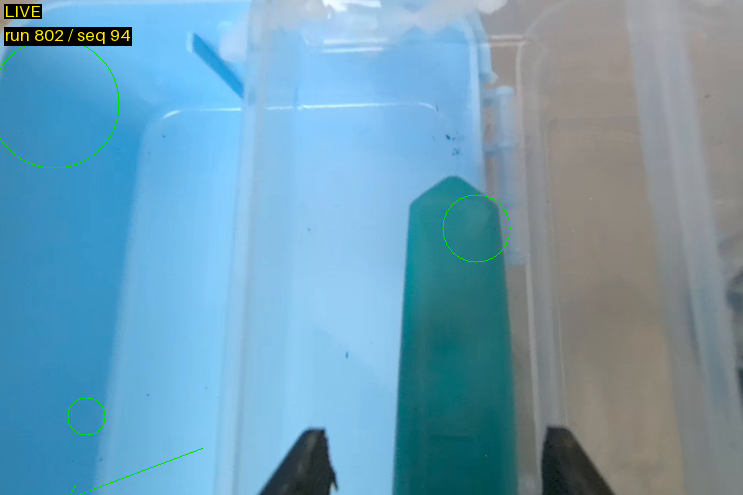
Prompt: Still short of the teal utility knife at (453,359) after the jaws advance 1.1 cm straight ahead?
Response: yes

